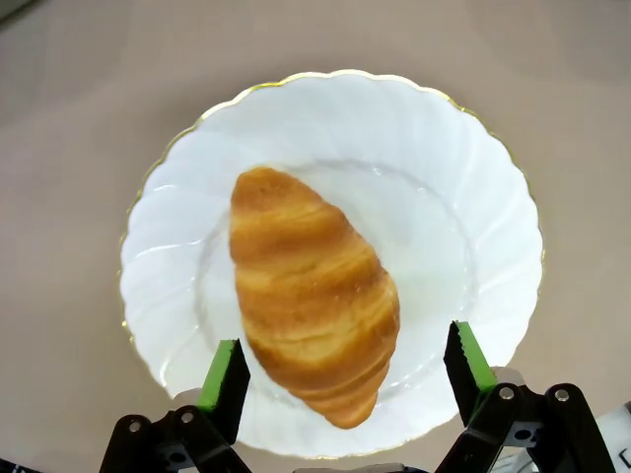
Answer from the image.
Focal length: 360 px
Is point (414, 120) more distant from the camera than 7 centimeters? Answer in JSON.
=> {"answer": true}
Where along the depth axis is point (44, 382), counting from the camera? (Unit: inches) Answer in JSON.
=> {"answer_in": 8.0}
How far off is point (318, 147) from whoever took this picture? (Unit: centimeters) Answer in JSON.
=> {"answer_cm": 14.8}
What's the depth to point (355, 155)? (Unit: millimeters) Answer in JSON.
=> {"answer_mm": 150}
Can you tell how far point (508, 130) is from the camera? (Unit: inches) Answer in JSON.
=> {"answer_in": 6.2}
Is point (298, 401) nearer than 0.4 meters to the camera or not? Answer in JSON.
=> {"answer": true}
